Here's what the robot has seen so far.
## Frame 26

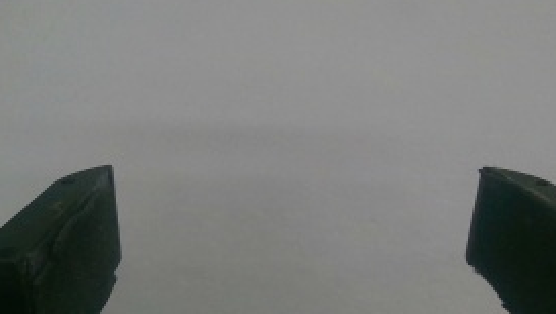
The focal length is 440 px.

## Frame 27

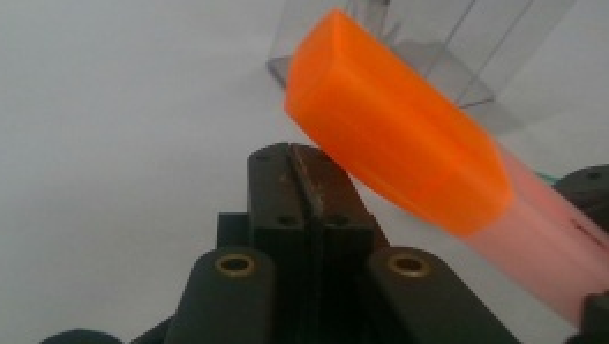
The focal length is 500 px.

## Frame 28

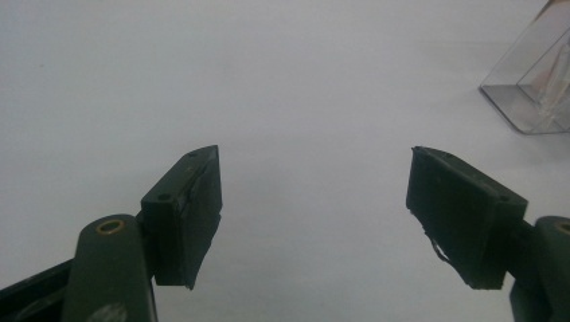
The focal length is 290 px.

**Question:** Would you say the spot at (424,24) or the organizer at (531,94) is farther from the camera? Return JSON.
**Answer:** {"answer": "spot at (424,24)"}

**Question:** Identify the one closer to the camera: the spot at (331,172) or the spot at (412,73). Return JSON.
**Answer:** {"answer": "spot at (331,172)"}

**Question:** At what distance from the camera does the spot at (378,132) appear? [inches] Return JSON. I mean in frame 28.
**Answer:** {"answer_in": 8.0}

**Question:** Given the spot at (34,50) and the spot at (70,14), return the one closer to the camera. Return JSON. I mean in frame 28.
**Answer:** {"answer": "spot at (34,50)"}

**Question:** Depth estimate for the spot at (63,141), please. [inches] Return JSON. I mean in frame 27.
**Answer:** {"answer_in": 7.1}

